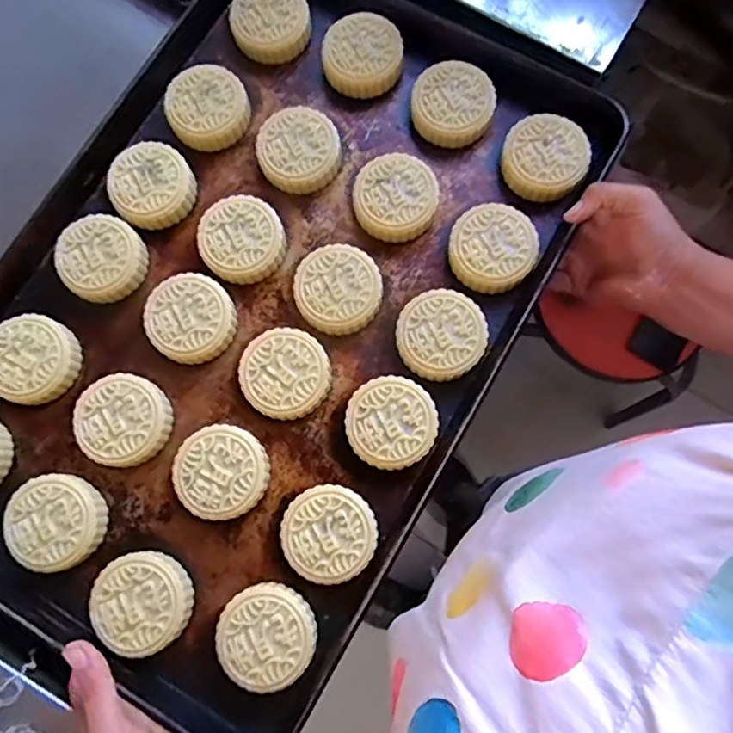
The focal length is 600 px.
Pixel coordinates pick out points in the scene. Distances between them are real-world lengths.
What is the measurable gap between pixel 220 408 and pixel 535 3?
0.458 meters

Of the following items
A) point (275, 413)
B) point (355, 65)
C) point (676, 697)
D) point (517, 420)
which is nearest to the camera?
point (676, 697)

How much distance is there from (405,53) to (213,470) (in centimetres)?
40.8

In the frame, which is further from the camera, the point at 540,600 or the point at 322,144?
the point at 322,144

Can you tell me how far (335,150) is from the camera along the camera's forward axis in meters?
0.510

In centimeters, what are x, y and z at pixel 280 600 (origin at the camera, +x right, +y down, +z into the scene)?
(-6.3, 17.1, 43.6)

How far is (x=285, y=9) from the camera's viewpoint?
53.3cm

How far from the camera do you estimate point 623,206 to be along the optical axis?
17.47 inches

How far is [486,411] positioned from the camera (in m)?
1.391

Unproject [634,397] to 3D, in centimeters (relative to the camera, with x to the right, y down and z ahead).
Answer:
(59.2, 6.7, 131.5)

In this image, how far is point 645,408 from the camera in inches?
51.81

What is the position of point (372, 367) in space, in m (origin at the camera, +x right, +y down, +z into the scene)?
(0.005, 0.001, 0.496)

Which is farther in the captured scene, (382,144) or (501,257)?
(382,144)

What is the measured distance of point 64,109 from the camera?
1.933ft

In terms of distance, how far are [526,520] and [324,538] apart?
0.568 ft

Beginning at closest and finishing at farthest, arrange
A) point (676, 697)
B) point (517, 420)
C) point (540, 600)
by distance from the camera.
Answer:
point (676, 697) < point (540, 600) < point (517, 420)

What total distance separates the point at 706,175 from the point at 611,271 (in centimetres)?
83.5

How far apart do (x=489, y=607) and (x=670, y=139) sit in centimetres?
110.9

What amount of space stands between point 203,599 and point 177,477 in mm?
98

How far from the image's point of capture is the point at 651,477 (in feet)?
0.895

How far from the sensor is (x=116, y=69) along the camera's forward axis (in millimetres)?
586

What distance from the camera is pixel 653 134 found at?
112.1 cm
